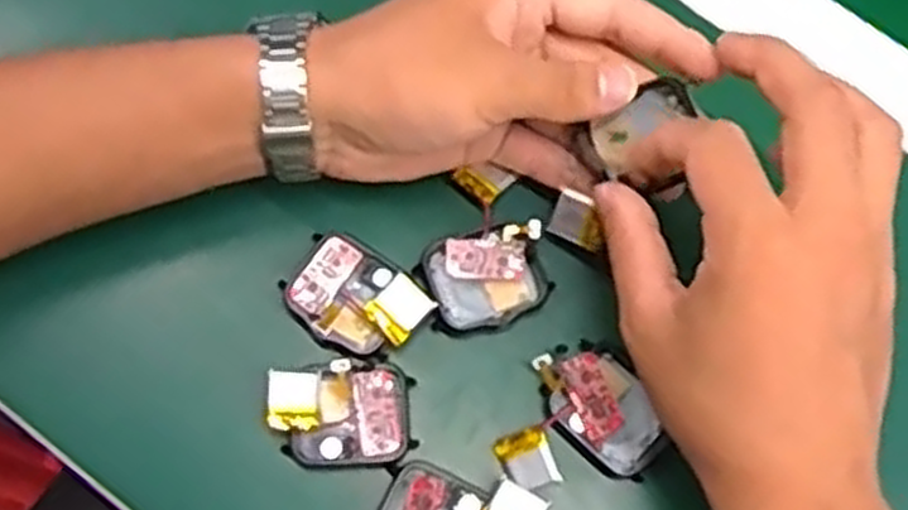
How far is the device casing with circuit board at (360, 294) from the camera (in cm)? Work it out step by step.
Edge pixels: (303, 260), (407, 339)
Real size: about 4.9 cm
Size in pixels = sqrt((407 - 303)^2 + (339 - 260)^2) = 131 px
Focal length: about 1000 px
Depth = focal length * real size / size in pixels = 1000 * 4.9 / 131 = 37.4 cm
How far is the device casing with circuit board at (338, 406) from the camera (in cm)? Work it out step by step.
Edge pixels: (265, 415), (409, 415)
Real size: about 5.2 cm
Size in pixels = 409 - 265 = 144 px
Depth = focal length * real size / size in pixels = 1000 * 5.2 / 144 = 36.1 cm
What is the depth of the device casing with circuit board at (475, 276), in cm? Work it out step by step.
Edge pixels: (425, 287), (541, 267)
Real size: about 4.5 cm
Size in pixels = sqrt((541 - 425)^2 + (287 - 267)^2) = 118 px
Depth = focal length * real size / size in pixels = 1000 * 4.5 / 118 = 38.1 cm
